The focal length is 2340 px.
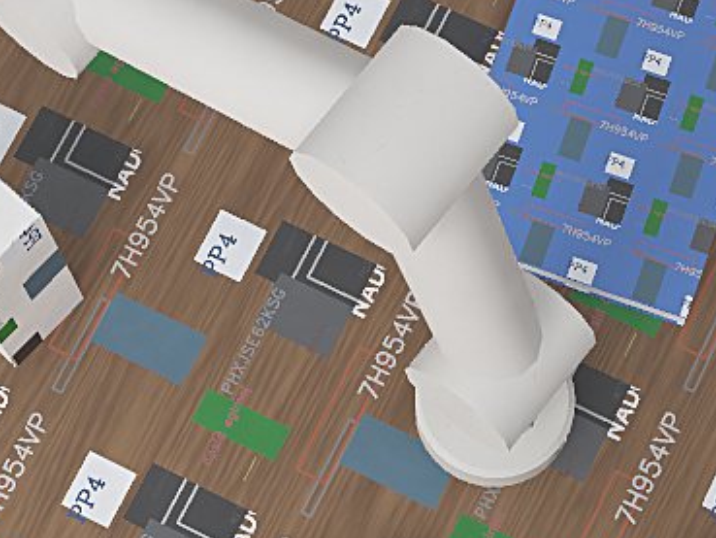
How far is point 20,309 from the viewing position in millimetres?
1392

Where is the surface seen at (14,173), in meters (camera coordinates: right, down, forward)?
(-0.221, -0.061, 1.500)

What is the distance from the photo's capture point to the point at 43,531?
1.43 metres

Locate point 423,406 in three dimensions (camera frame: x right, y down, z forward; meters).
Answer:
(0.040, 0.083, 1.413)

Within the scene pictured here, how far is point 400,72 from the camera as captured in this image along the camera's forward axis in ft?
3.51

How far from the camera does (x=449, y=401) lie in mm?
1301

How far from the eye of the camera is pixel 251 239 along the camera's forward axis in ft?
4.87

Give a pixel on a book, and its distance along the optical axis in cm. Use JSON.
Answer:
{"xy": [631, 101], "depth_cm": 148.2}

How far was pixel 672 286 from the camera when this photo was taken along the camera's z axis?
1447 mm

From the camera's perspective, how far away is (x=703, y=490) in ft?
4.69

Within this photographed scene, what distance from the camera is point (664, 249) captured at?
1.45 m
